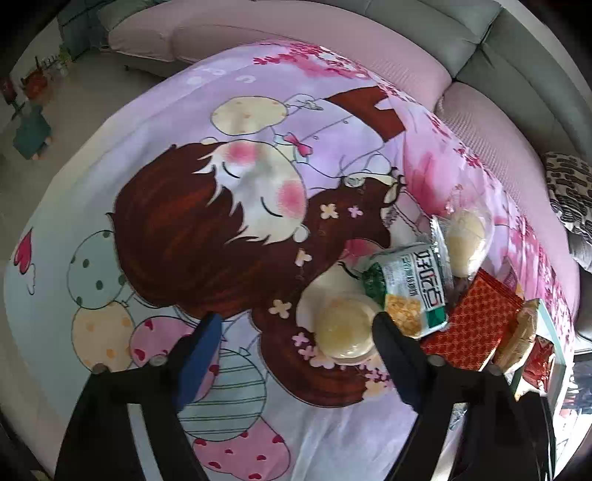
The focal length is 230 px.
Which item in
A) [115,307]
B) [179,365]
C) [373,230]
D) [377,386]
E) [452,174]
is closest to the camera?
[179,365]

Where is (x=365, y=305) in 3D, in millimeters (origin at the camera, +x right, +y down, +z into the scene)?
(40, 29, 122)

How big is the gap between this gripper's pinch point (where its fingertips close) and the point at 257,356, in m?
0.038

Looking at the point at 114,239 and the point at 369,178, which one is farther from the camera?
the point at 369,178

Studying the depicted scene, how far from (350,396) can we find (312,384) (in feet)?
0.098

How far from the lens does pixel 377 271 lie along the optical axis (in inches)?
5.49

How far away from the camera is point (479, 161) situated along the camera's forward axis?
239 millimetres

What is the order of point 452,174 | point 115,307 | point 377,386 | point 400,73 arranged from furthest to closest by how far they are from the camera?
point 400,73
point 452,174
point 377,386
point 115,307

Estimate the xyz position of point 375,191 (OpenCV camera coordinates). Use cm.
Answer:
(6.7, -5.3, 17.5)

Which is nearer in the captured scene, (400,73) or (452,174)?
(452,174)

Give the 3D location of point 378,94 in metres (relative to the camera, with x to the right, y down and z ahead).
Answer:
(0.108, -0.206, 0.225)

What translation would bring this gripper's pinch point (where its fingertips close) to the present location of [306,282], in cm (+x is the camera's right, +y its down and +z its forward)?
(0.8, -1.6, 2.1)

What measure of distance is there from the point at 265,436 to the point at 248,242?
13.4 cm

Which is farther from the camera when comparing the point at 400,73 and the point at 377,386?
the point at 400,73

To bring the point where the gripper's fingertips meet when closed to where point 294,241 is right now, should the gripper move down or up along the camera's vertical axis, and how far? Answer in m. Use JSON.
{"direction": "up", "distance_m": 0.043}

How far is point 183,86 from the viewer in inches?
6.99

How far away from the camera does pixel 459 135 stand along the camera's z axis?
0.929 ft

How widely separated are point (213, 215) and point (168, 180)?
4.9 centimetres

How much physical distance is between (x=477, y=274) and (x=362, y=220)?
121mm

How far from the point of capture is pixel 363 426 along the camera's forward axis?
12.6cm

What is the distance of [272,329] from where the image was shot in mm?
139

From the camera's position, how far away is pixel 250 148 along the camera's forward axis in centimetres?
16.3

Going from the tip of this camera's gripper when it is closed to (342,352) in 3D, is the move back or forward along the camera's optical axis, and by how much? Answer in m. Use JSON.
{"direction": "back", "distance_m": 0.019}

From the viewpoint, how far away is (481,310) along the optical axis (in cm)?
13.6

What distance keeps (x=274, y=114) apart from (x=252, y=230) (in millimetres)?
113

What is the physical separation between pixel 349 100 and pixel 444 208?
0.507ft

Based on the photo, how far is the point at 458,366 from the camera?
12.1 centimetres
